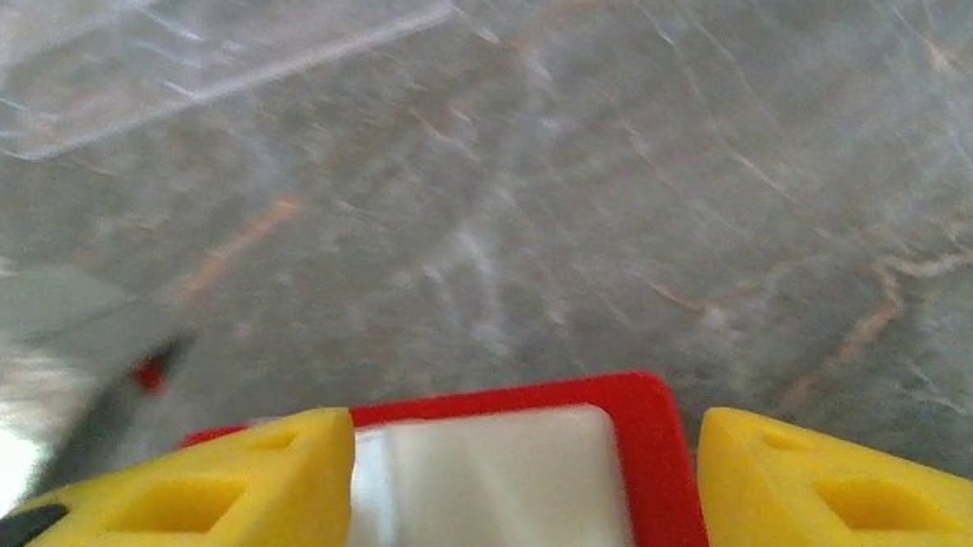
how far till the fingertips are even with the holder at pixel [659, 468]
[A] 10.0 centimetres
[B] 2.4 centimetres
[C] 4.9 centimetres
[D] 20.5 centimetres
[B] 2.4 centimetres
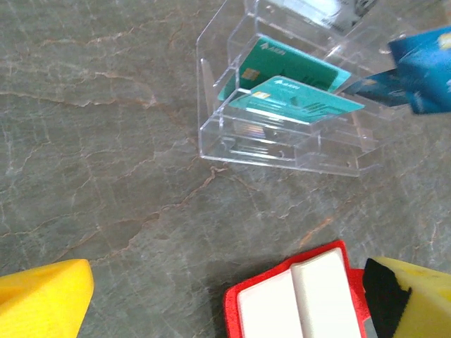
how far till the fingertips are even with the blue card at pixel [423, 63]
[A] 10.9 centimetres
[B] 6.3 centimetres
[A] 10.9 centimetres
